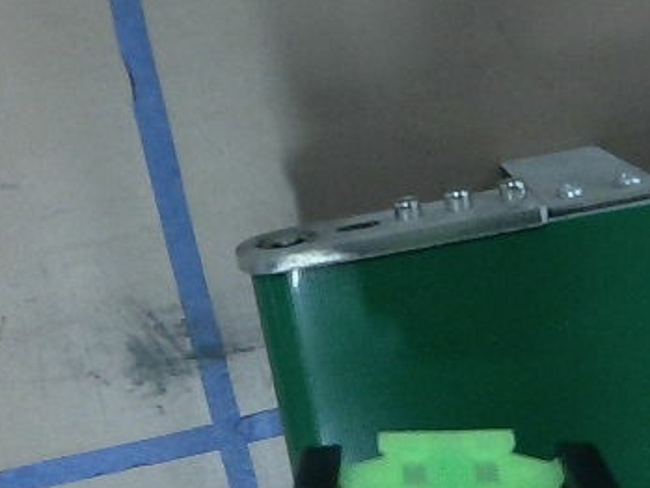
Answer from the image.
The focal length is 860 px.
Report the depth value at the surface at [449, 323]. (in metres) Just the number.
0.230
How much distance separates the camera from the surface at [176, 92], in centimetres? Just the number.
28.6
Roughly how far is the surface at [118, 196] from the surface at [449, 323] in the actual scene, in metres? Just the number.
0.127
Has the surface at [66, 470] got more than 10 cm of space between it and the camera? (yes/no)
yes
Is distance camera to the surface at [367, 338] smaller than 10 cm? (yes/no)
no
